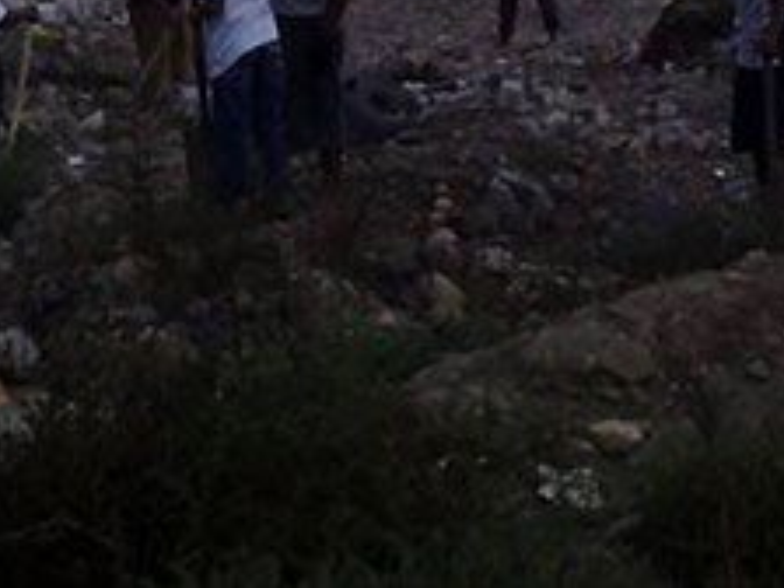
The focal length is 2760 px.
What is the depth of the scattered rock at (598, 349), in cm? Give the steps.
Endpoints: (523, 346), (656, 363)
Physical size ≈ 33.2 cm
Size in pixels = √((656 - 523)² + (363 - 346)²) = 134 px
Distance from the camera = focal length × physical size / size in pixels = 2760 × 33.2 / 134 = 683.8 cm
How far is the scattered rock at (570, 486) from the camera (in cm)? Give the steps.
Endpoints: (536, 490), (603, 490)
Physical size ≈ 14.5 cm
Size in pixels = 603 - 536 = 67 px
Distance from the camera = focal length × physical size / size in pixels = 2760 × 14.5 / 67 = 597.3 cm
